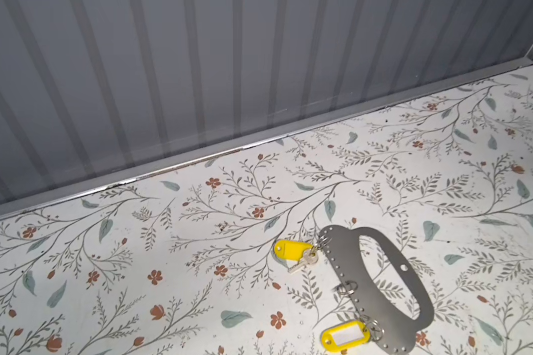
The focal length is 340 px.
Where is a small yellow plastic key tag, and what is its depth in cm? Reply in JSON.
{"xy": [344, 335], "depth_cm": 33.9}
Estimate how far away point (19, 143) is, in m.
0.422
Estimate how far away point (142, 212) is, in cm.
43.3
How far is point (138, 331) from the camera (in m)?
0.348
